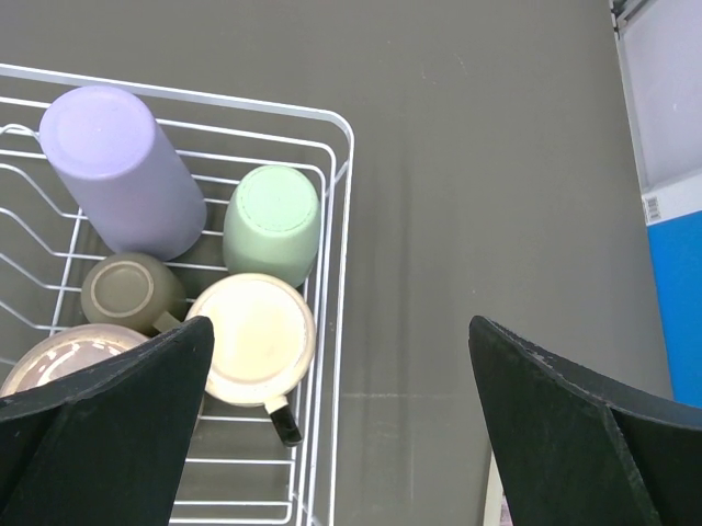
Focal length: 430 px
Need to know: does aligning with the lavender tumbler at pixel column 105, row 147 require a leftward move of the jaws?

Yep

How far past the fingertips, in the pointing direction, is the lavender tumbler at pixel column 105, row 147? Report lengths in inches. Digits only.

5

